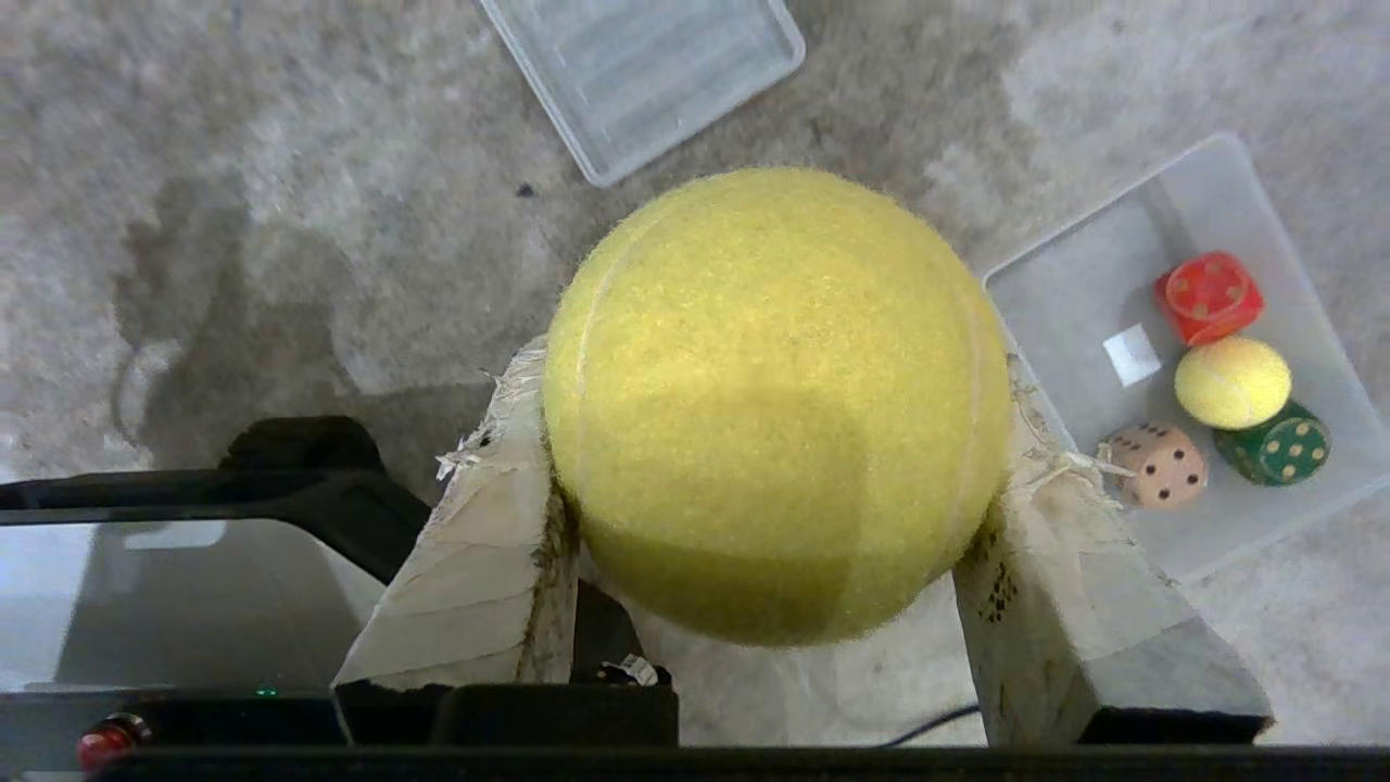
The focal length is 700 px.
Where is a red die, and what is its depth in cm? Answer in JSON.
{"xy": [1209, 291], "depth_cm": 46.5}
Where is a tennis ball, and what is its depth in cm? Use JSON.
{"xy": [1233, 381], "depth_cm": 47.5}
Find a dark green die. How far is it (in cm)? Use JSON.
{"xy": [1276, 452], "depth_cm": 48.6}
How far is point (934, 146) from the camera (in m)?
0.509
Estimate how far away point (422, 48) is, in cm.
51.8
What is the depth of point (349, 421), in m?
0.536
